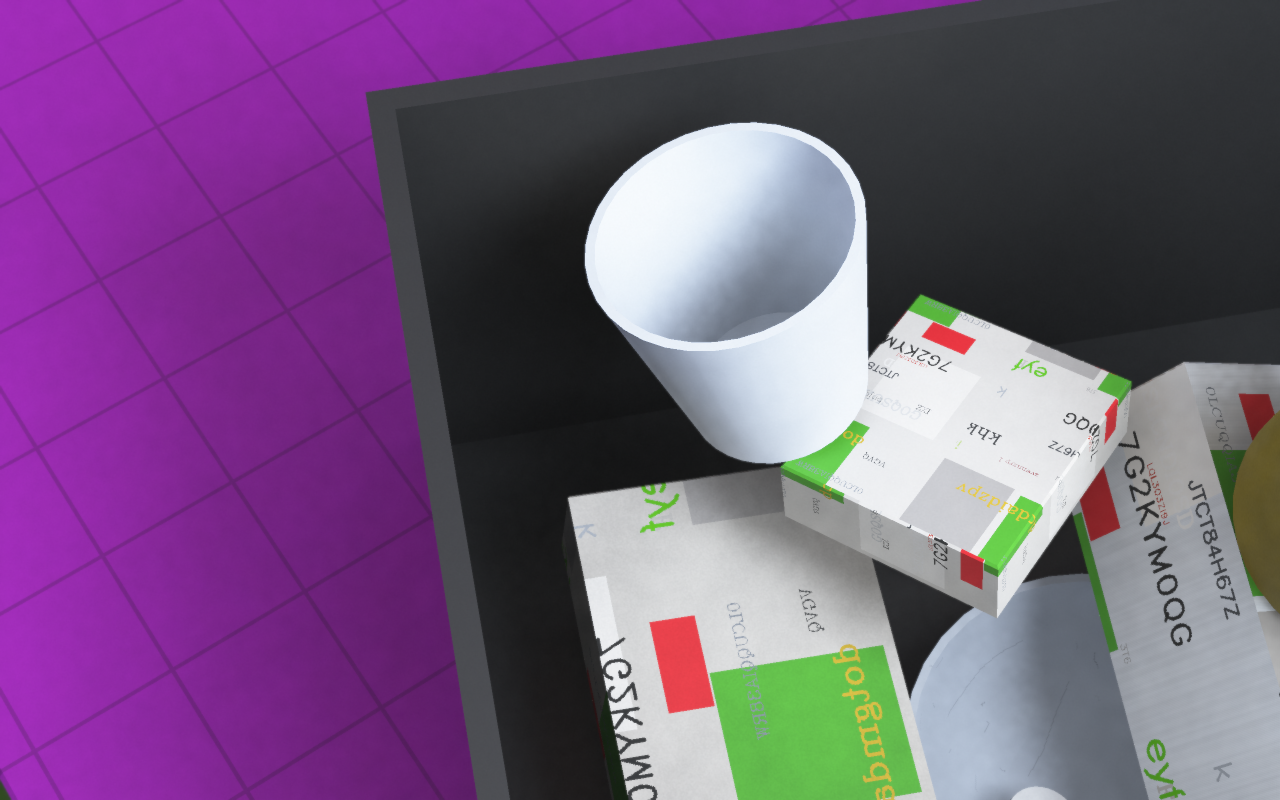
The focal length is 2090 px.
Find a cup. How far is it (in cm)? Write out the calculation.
Pixel: (737, 273)
Endpoints: (724, 125), (728, 455)
Apparent span = sqrt((728 - 724)^2 + (455 - 125)^2) = 330 px
Physical span ≈ 10.3 cm
Distance = focal length * physical span / apparent span = 2090 * 10.3 / 330 = 65.2 cm
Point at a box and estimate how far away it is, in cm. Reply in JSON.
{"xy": [961, 454], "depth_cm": 65.0}
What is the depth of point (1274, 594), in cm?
62.9
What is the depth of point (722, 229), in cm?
65.8
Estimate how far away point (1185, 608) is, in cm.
66.0
